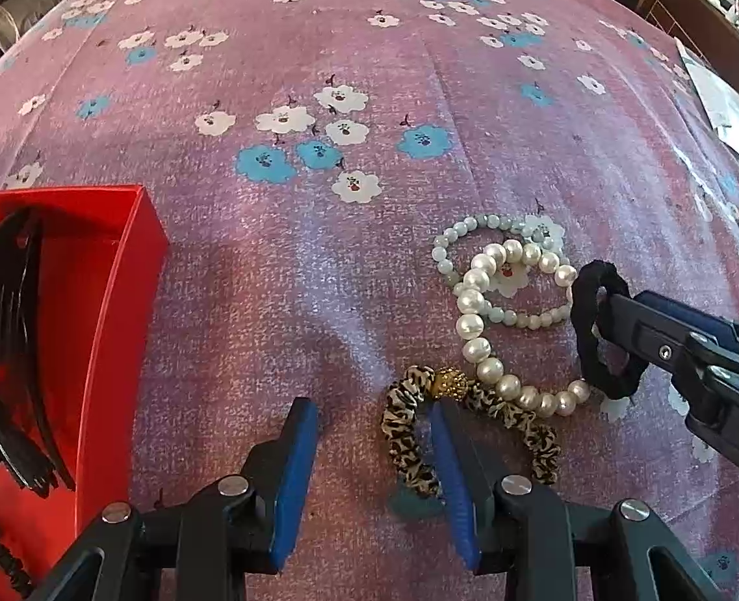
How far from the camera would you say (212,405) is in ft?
0.406

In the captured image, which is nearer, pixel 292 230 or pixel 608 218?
pixel 292 230

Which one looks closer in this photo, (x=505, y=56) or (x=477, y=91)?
(x=477, y=91)

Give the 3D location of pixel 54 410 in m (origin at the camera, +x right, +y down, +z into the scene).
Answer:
(-0.117, 0.040, 0.110)

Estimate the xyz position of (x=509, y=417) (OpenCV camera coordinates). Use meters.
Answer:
(0.049, 0.041, 0.131)

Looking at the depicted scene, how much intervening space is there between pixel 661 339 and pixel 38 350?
23.3 centimetres

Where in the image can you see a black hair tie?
(589, 341)

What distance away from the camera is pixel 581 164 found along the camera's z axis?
19.8cm

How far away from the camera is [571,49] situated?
0.265 m

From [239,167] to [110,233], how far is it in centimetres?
6.4

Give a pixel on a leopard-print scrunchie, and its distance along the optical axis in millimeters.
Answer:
[412,444], 124 millimeters

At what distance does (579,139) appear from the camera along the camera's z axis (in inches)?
8.21

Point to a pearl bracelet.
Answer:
(469, 326)

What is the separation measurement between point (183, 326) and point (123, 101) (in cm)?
15.1

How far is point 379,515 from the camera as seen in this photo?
11.7 centimetres

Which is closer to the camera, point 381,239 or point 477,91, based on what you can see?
point 381,239

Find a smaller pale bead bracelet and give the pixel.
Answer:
(470, 229)

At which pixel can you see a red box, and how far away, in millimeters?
(118, 287), 104 millimeters

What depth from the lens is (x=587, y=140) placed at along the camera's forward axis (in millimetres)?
210

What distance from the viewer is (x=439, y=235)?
16.1 centimetres

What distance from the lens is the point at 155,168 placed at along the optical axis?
0.159 m

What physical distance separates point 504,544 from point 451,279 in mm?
107
